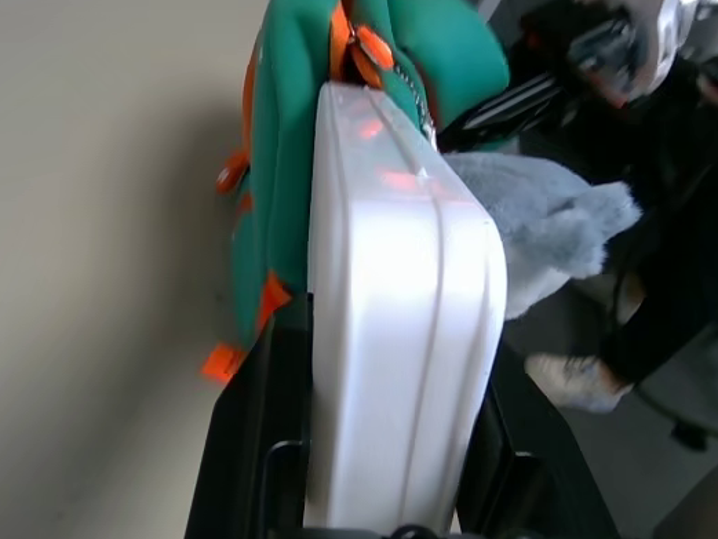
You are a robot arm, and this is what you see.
Input: distance from camera to the pencil case at [403, 327] in cm?
Output: 8.0 centimeters
Input: camera distance: the spot at pixel [538, 345] less than the spot at pixel [347, 321]? Write 1 for yes and 0 for no.
Output: 0
Input: Depth reading at the spot at pixel [115, 525] in cm?
Output: 29.0 centimeters
Input: Which is closer to where the photo was taken from, the spot at pixel [352, 454] or the spot at pixel [598, 386]?
Output: the spot at pixel [352, 454]
Input: I'd like the distance from the camera to the spot at pixel [706, 400]. Give it in cm.
Output: 128.6 centimeters
Input: How far away does the spot at pixel [644, 407] sit from the point where this was shot in cm?
Output: 133.6 centimeters
